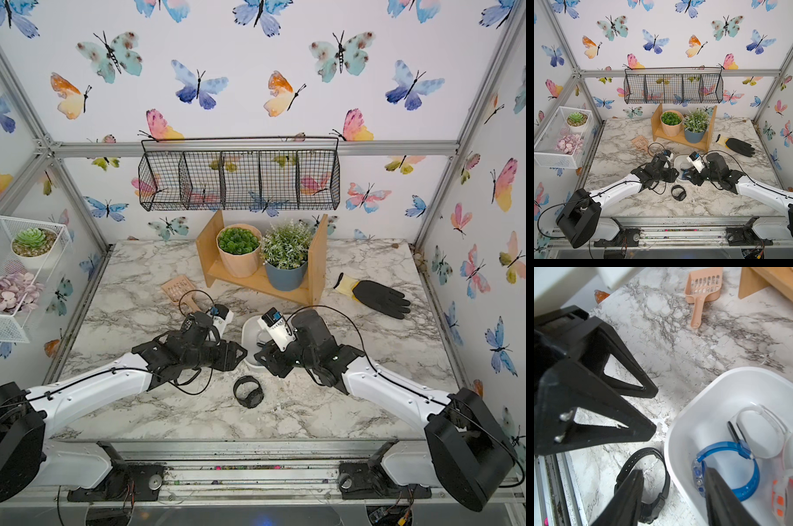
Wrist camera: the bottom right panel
1. Compute the depth of the black watch at pixel (627, 465) in camera coordinates.
Somewhere near 218 millimetres.
2. distance left right from fingers to the black watch at pixel (627, 465)?
Looks like 63 millimetres left.
